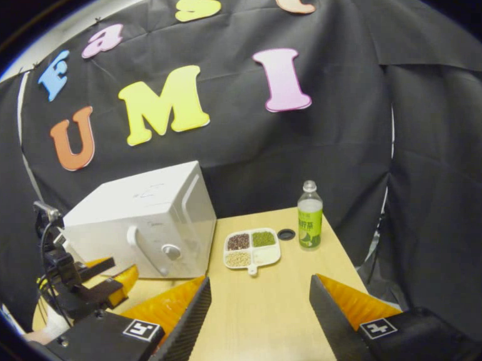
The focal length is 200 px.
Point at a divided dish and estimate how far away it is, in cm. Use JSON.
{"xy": [251, 248], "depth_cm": 56.1}
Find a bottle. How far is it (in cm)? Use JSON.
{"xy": [311, 223], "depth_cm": 47.0}
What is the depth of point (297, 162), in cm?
75.0
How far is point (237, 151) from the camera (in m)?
0.725
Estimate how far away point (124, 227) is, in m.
0.380
